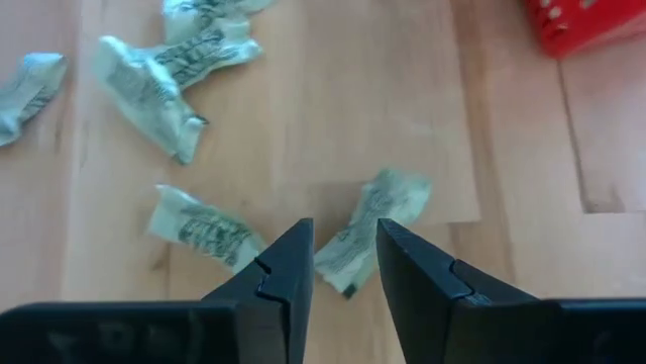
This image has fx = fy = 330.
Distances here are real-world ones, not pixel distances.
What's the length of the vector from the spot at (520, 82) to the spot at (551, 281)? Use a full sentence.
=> The distance from the spot at (520, 82) to the spot at (551, 281) is 8.6 cm.
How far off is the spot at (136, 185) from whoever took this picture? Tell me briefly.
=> The scene depth at the spot at (136, 185) is 14.2 cm.
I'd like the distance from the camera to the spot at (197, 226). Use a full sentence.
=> Relative to the camera, the spot at (197, 226) sits at a depth of 12.8 cm.
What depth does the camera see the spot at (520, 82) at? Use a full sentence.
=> In camera coordinates, the spot at (520, 82) has a depth of 14.6 cm.
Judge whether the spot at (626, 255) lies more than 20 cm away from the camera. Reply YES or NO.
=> NO.
